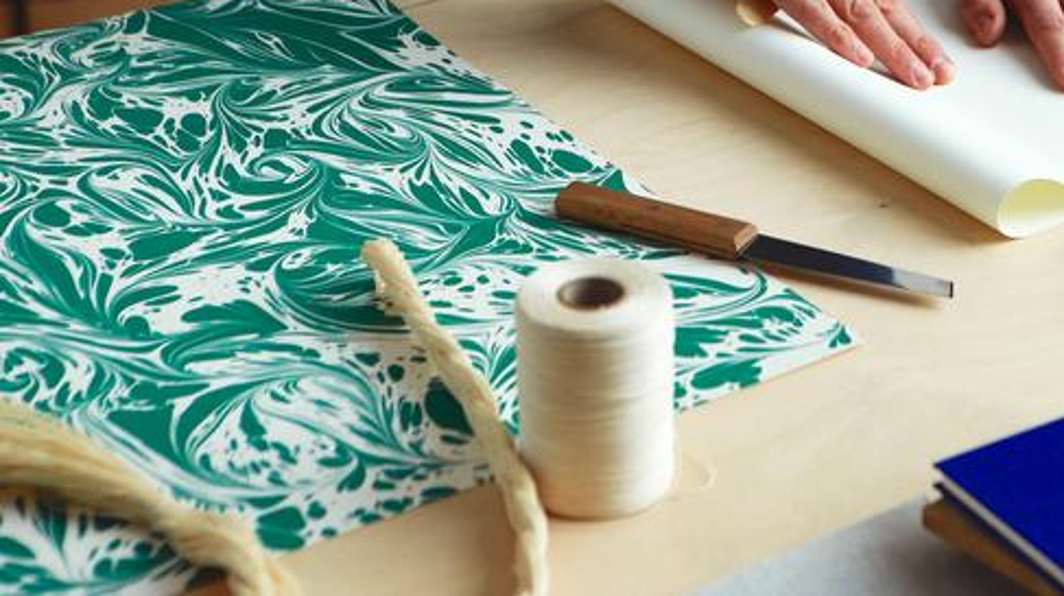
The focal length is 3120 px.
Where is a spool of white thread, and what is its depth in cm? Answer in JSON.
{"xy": [597, 387], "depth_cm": 139.2}
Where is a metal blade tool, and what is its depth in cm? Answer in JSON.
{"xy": [728, 236], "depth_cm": 158.5}
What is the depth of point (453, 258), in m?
1.59
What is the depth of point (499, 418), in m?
1.45
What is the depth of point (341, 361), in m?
1.51
